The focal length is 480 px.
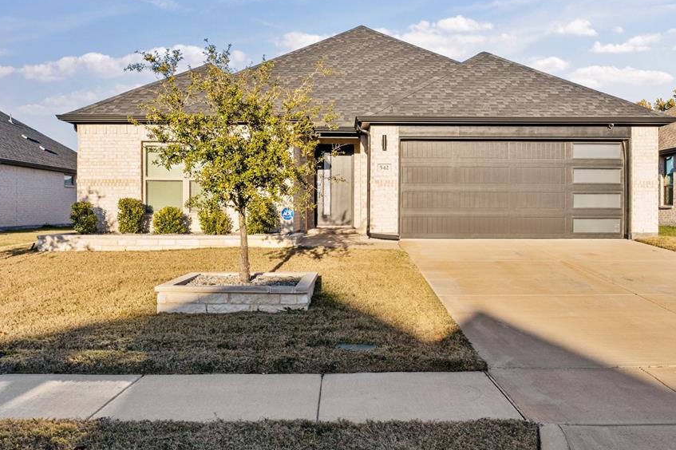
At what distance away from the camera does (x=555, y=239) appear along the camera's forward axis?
13389mm

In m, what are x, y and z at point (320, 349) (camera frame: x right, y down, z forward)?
(-0.18, 1.32, 5.12)

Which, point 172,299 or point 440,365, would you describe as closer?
point 440,365

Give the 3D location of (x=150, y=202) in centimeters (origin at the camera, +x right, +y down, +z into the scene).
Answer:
(-552, -67, 1436)

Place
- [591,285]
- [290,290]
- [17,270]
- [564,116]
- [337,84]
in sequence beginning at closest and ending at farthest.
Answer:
[290,290]
[591,285]
[17,270]
[564,116]
[337,84]

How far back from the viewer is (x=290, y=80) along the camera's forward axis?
16.3 m

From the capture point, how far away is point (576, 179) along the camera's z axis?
13.5m

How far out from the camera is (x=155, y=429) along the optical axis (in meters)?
3.39

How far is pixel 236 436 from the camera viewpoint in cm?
327

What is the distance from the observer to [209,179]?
265 inches

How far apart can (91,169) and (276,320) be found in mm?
10643

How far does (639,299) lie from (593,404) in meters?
4.36

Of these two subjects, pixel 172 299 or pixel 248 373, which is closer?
pixel 248 373

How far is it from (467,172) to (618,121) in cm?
440

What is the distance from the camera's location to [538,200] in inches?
531

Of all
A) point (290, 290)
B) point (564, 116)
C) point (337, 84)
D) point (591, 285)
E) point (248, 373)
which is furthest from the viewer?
point (337, 84)

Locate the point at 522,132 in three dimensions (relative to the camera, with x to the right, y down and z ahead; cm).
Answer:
(522, -261, 1334)

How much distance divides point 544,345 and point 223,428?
145 inches

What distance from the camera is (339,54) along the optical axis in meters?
18.8

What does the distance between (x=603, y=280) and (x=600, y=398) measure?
17.6 feet

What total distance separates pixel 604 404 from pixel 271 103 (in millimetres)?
5569

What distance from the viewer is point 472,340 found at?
5.49 metres

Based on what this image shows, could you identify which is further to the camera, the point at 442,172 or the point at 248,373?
the point at 442,172
